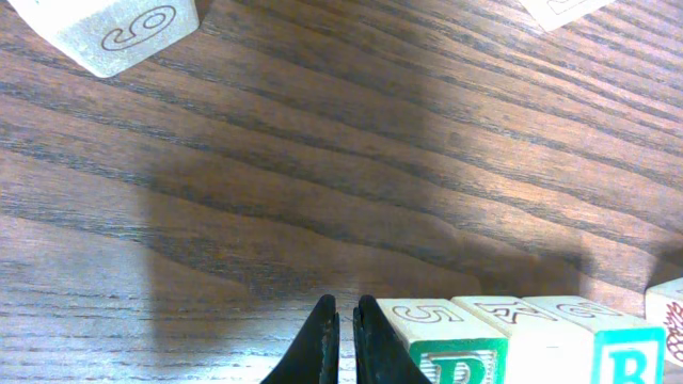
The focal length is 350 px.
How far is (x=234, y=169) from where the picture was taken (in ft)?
0.33

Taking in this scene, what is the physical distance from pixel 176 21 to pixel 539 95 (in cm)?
12.1

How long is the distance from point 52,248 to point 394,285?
0.10 metres

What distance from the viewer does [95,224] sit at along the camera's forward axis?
3.54 inches

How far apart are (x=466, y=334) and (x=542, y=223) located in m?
0.07

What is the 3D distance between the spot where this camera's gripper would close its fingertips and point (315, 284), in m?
0.01

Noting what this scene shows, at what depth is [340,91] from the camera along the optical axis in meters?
0.11

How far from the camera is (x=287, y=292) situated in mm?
105

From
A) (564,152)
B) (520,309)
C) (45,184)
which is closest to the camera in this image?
(45,184)

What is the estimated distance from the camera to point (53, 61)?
8.6 centimetres

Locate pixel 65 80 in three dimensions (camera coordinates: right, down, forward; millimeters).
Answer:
(-71, -28, 87)

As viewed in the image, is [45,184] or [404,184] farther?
[404,184]

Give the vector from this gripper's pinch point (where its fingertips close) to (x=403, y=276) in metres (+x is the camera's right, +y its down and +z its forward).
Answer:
(0.021, -0.006, 0.020)

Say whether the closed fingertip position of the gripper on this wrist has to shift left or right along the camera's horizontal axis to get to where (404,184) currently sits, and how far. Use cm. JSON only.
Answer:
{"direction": "right", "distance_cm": 2.1}

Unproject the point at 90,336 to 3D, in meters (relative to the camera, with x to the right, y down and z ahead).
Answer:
(-0.067, 0.038, 0.091)

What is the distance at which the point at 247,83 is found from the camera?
0.10 meters

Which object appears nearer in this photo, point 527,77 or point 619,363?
point 619,363

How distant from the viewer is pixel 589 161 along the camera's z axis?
135 mm

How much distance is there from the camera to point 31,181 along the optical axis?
8.6 centimetres

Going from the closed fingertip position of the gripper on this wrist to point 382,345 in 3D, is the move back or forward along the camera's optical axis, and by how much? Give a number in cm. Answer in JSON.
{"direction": "back", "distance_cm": 2.9}

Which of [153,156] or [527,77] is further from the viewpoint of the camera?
[527,77]

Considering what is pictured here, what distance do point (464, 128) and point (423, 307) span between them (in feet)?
0.20

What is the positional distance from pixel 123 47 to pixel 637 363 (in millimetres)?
167

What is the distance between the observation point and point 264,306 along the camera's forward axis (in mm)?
103

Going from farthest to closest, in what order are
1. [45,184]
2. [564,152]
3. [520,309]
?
[564,152] > [520,309] > [45,184]

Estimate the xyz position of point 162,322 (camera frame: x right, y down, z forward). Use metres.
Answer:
(-0.051, 0.036, 0.096)

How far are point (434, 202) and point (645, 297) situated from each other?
111 mm
